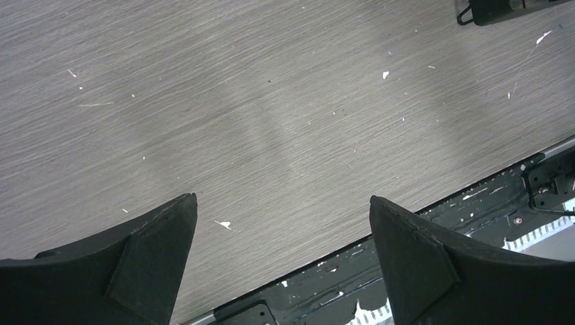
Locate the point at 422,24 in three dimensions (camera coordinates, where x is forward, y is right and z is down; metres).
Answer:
(0.371, 0.172, -0.178)

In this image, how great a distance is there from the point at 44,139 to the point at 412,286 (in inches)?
15.73

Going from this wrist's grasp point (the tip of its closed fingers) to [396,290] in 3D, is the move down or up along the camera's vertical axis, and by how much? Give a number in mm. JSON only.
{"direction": "down", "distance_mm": 31}

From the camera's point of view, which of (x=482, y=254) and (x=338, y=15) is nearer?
(x=482, y=254)

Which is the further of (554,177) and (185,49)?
(554,177)

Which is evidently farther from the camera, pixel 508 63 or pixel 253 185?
pixel 508 63

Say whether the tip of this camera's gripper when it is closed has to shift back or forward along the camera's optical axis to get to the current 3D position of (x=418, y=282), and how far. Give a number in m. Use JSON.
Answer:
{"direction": "back", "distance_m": 0.055}

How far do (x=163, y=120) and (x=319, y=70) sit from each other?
7.74 inches

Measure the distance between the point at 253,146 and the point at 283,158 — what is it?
4.0 centimetres

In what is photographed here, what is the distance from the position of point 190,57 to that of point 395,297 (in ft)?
1.064

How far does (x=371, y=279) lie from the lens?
41.3cm

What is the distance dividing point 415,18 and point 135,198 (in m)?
0.414

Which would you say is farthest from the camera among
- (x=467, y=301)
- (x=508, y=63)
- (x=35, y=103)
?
(x=508, y=63)

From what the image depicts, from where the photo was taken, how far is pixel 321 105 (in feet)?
1.208

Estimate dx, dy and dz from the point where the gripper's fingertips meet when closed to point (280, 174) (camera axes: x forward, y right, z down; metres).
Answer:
(0.224, -0.006, -0.005)

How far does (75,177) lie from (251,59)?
0.249 m

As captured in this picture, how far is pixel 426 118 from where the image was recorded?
1.282 ft

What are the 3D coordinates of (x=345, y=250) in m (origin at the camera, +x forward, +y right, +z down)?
(0.403, 0.080, 0.118)

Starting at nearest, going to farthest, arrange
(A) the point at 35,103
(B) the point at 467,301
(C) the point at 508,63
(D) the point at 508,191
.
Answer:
1. (B) the point at 467,301
2. (A) the point at 35,103
3. (C) the point at 508,63
4. (D) the point at 508,191

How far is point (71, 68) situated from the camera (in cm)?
32.3

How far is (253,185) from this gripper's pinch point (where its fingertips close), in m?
0.226

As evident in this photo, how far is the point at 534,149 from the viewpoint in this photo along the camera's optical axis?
1.382ft

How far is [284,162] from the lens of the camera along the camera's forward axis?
0.372 meters

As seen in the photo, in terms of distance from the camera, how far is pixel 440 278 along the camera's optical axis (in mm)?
81

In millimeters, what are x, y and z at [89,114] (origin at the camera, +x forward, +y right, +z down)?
(332, -226, -58)

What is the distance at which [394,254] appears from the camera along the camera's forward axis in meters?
0.115

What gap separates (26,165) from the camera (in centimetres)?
33.1
